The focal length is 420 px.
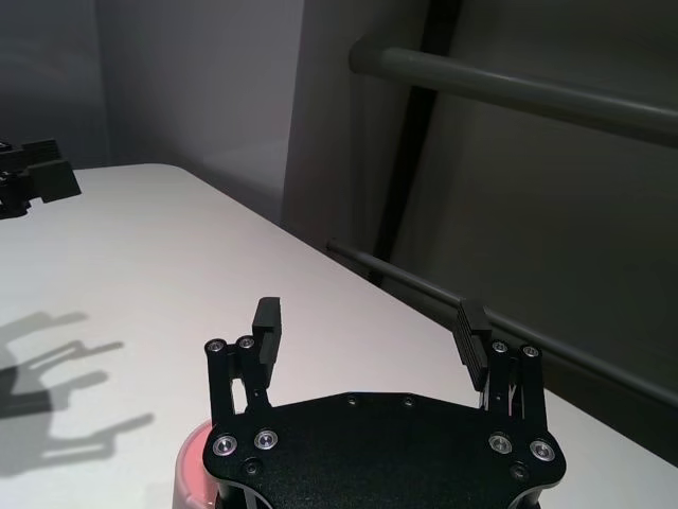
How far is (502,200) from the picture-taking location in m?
0.809

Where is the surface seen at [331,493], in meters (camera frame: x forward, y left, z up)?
(0.094, 0.002, -0.053)

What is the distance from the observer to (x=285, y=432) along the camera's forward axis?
10.8 centimetres

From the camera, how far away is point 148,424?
11.18 inches

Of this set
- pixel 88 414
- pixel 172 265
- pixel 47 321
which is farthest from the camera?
pixel 172 265

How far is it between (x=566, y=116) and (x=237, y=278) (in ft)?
1.503

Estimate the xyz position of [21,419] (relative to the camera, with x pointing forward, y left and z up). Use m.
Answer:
(0.271, 0.210, -0.105)

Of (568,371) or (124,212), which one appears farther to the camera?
(568,371)

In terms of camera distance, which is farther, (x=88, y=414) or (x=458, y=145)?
(x=458, y=145)

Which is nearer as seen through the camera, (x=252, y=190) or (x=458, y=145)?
(x=252, y=190)

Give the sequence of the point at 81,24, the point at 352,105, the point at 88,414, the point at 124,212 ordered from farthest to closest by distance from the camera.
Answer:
the point at 81,24 → the point at 352,105 → the point at 124,212 → the point at 88,414

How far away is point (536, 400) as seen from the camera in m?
0.134

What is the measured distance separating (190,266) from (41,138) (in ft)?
1.995

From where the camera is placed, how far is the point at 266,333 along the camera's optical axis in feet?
0.528

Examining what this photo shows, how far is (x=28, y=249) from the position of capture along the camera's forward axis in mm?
436

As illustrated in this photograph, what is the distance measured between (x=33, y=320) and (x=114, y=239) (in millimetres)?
155

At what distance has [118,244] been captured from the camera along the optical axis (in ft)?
1.566

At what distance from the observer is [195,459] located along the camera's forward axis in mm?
174

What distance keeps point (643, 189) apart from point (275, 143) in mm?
595

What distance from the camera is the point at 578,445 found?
1.089 feet

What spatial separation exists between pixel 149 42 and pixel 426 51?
20.69 inches

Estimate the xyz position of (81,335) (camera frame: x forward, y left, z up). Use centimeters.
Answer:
(34.4, 21.7, -6.3)

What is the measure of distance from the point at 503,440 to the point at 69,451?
270mm
